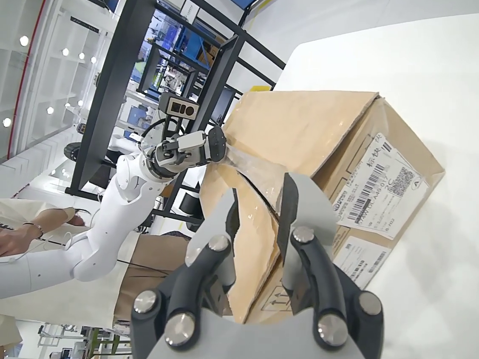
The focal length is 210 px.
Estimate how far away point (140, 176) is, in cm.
41.3
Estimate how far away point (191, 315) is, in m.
0.060
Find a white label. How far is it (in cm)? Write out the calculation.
Pixel: (384, 190)
Endpoints: (360, 229), (404, 158)
Apparent size = √((404 - 360)² + (229 - 158)²) = 84 px
Physical size ≈ 8.1 cm
Depth = focal length × physical size / apparent size = 210 × 8.1 / 84 = 20.2 cm
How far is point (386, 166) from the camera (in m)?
0.183
